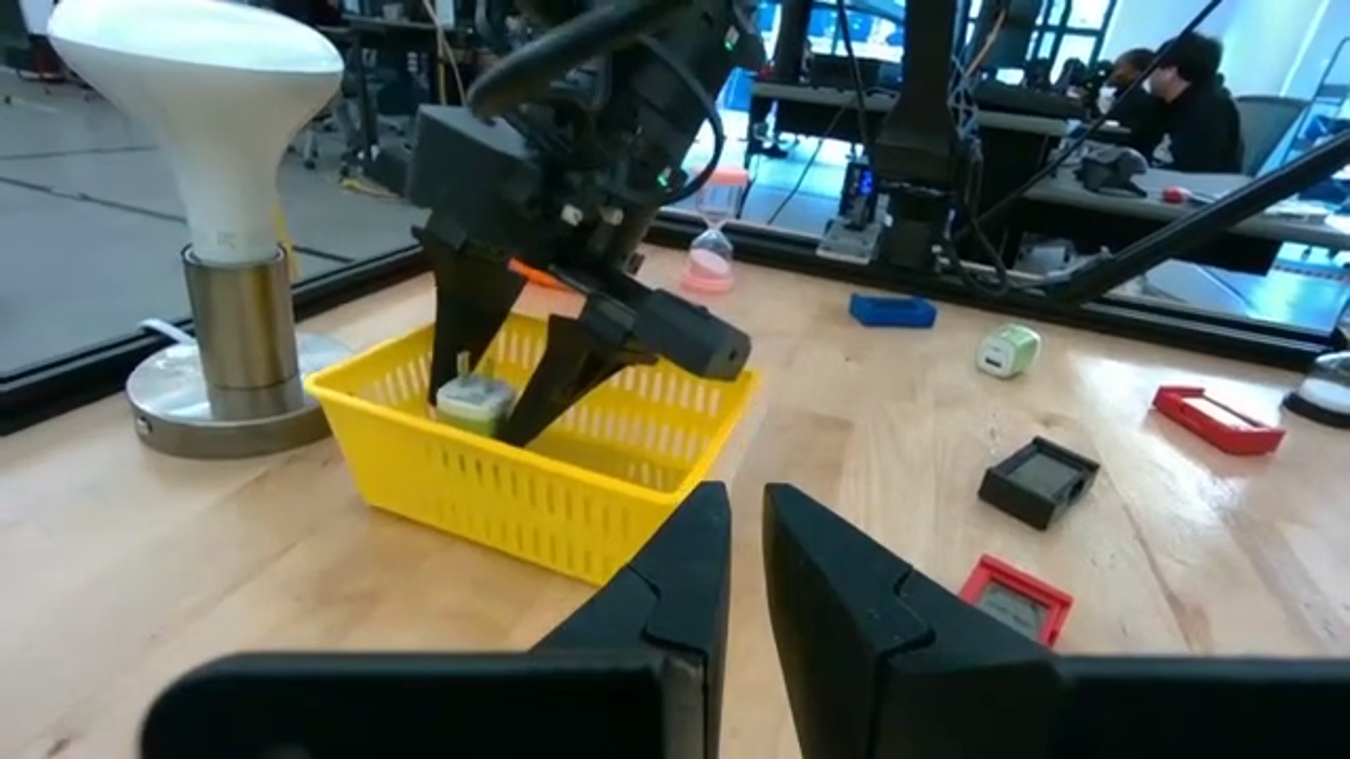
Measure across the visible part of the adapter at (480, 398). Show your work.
Real size ≈ 2.9 cm
Edge pixels: (451, 380), (507, 415)
Size in pixels = sqrt((507 - 451)^2 + (415 - 380)^2) = 66 px
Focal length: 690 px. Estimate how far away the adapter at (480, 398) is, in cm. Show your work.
Depth = focal length * real size / size in pixels = 690 * 2.9 / 66 = 30.3 cm
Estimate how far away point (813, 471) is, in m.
0.34
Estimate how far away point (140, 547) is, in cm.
24.6
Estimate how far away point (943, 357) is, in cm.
50.0
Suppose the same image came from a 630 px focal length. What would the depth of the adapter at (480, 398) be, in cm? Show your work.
Depth = focal length * real size / size in pixels = 630 * 2.9 / 66 = 27.7 cm
